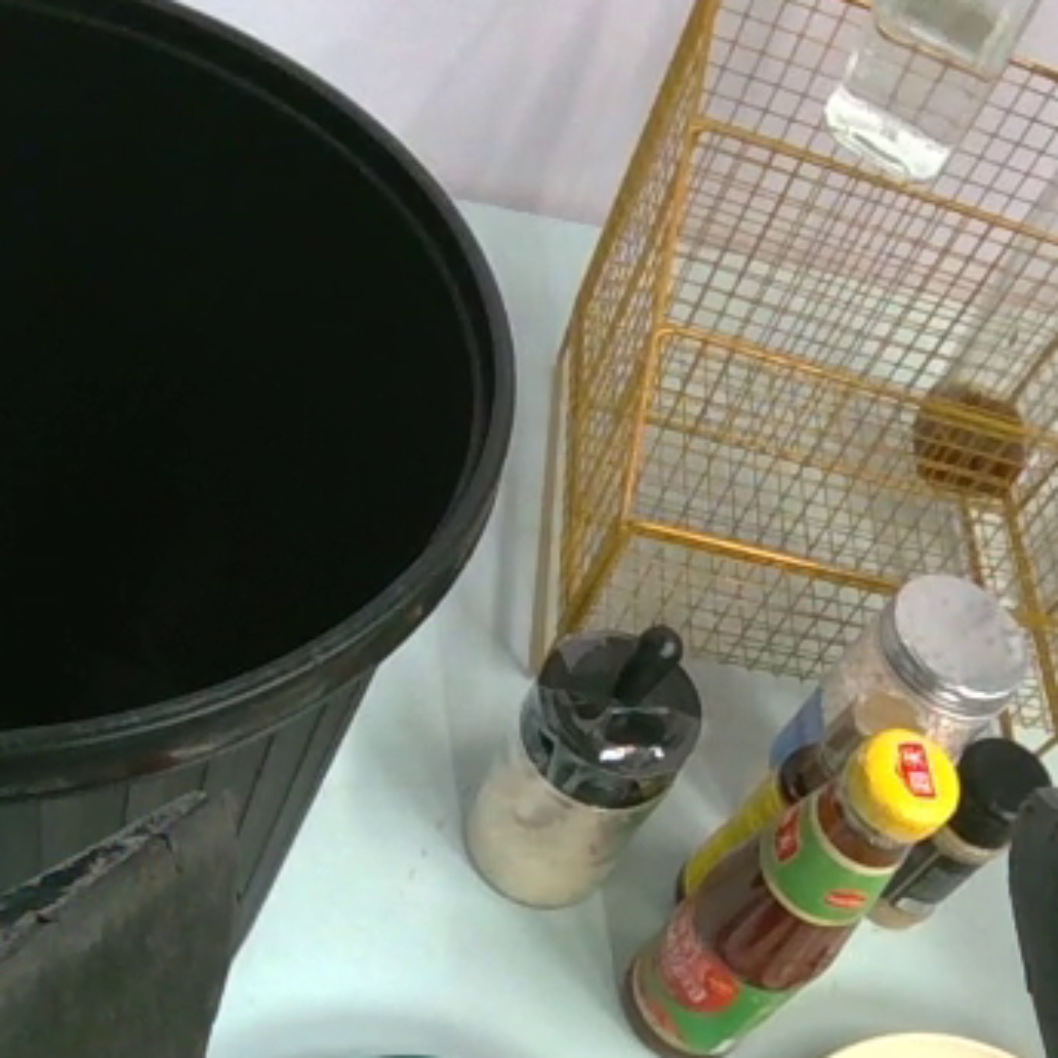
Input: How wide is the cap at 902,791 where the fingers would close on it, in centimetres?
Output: ~3.1 cm
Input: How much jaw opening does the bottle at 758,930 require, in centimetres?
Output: ~4.7 cm
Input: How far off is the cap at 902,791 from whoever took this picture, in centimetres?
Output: ~38.5 cm
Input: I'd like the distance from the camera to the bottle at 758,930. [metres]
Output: ~0.441 m
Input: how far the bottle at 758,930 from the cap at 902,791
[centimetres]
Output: ~8.5 cm
